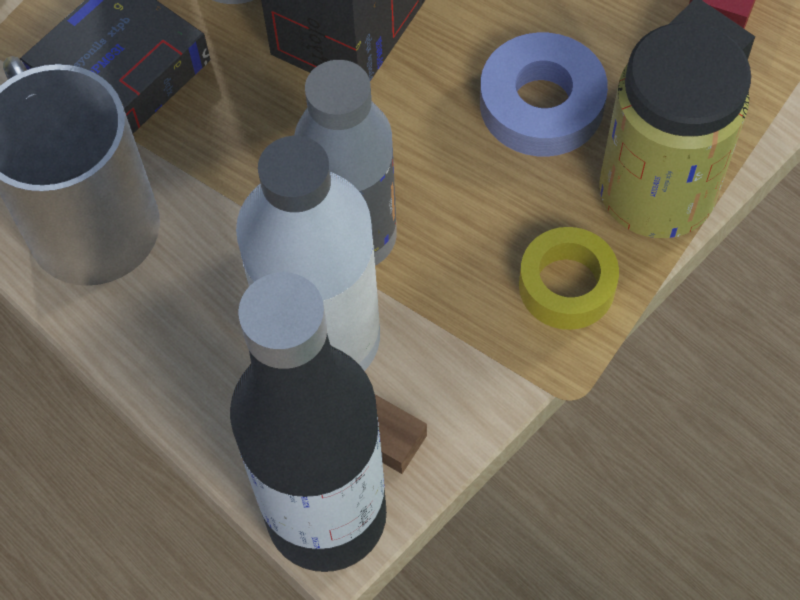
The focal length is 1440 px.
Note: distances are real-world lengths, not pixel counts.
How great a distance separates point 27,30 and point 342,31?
0.665 ft

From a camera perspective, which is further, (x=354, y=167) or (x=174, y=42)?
(x=174, y=42)

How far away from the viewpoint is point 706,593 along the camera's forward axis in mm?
1624

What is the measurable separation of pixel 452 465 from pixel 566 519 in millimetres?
972

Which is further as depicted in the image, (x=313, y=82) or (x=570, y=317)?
(x=570, y=317)

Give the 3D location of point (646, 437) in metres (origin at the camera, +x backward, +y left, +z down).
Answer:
(-1.707, -0.292, 0.163)

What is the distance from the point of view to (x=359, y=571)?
700 mm

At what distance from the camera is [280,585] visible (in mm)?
1639

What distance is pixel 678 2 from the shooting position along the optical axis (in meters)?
0.845

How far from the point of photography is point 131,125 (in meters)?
0.806

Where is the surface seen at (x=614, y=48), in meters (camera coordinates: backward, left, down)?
(-0.832, -0.124, -0.145)

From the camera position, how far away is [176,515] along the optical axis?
1.678 m

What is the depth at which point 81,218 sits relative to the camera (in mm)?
711

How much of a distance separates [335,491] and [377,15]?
30.0 cm

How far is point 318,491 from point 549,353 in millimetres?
198

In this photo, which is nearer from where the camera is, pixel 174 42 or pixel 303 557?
pixel 303 557

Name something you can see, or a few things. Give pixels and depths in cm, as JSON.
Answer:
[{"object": "mug", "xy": [60, 147], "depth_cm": 77.2}]

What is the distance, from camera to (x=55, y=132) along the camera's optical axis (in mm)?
759
